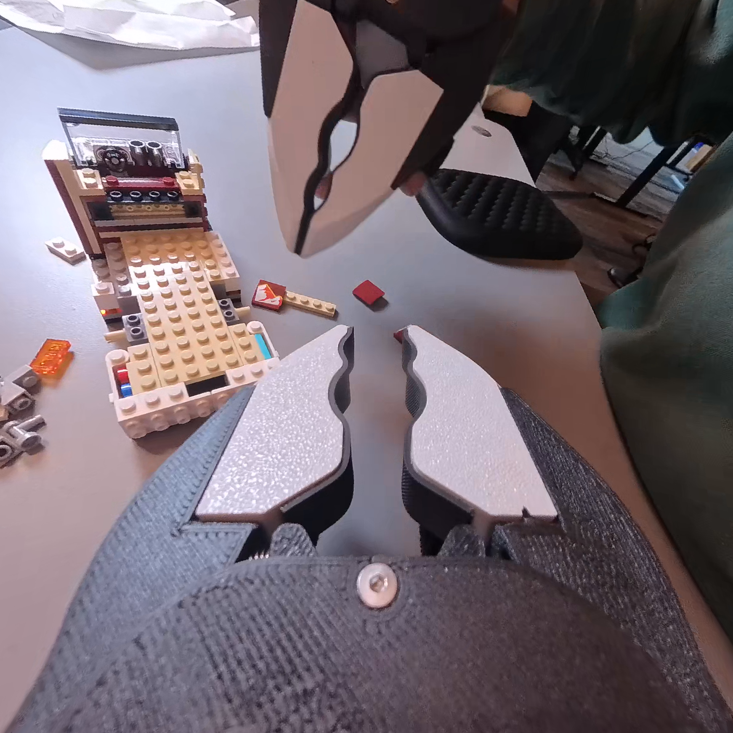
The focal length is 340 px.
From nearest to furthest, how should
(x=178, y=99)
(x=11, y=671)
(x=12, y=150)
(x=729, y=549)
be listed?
(x=11, y=671) → (x=729, y=549) → (x=12, y=150) → (x=178, y=99)

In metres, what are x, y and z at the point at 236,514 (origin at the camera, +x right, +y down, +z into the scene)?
(-0.024, 0.027, 0.065)

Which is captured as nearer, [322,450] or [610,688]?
[610,688]

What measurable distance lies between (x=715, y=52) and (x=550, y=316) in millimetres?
199

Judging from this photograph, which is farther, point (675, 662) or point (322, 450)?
point (322, 450)

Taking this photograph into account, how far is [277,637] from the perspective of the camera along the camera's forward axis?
47mm

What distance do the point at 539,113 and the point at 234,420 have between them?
1145 mm

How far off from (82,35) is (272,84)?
0.340m

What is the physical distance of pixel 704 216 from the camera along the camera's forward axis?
215 millimetres

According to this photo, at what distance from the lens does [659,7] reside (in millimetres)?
198

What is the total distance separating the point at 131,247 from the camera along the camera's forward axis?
0.176 metres

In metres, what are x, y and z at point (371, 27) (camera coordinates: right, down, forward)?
(0.002, -0.141, 0.135)

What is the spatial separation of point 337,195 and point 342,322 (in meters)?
0.081

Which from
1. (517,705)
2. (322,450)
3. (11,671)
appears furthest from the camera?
(11,671)

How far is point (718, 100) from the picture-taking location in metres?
0.227

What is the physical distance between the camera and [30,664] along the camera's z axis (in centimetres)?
10.7

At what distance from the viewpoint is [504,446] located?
0.077 metres

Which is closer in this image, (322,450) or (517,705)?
(517,705)

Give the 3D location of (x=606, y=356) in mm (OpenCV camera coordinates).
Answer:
(187, -9, 255)

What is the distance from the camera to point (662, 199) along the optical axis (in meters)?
3.059

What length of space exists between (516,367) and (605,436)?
7.1 cm

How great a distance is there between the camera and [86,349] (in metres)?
0.162

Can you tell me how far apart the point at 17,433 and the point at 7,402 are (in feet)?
0.043
